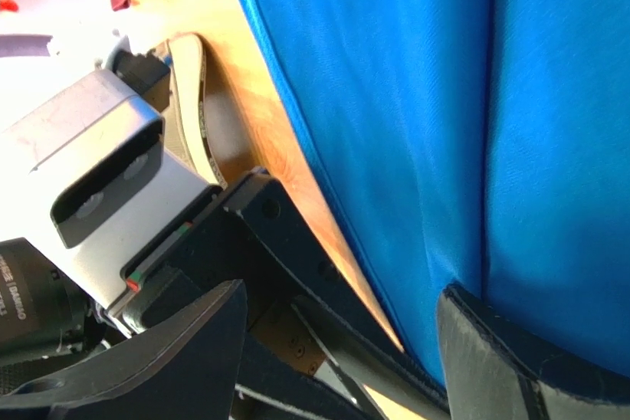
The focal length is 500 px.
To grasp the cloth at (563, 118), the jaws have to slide right.
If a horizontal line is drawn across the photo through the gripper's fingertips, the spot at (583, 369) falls below it.
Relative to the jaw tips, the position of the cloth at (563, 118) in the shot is higher.
